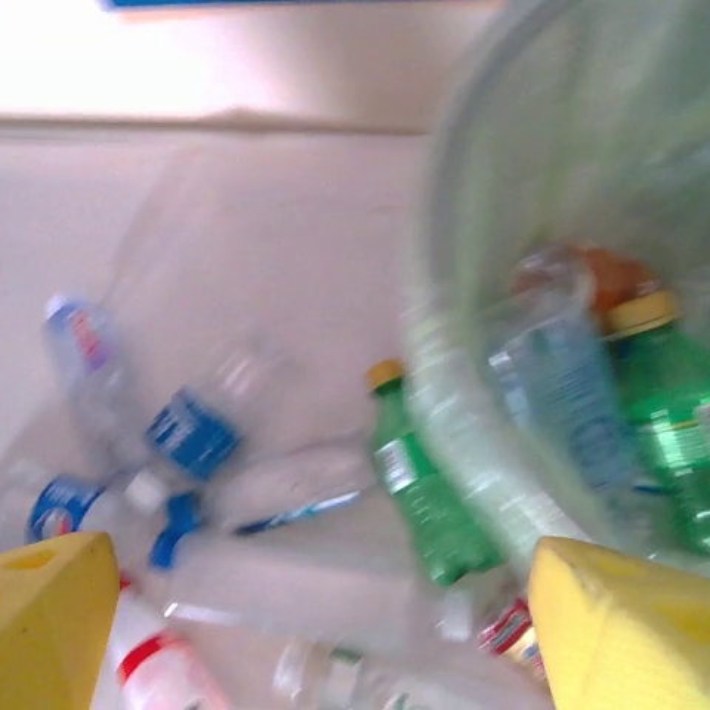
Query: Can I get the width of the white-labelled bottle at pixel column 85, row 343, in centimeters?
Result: 5.3 centimeters
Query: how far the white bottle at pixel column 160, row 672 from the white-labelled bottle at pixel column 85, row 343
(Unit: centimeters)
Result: 25.8 centimeters
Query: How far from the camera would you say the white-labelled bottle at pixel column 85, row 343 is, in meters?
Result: 0.484 meters
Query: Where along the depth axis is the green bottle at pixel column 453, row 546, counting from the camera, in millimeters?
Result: 375 millimeters
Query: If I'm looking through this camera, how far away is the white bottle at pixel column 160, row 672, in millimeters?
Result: 389 millimeters
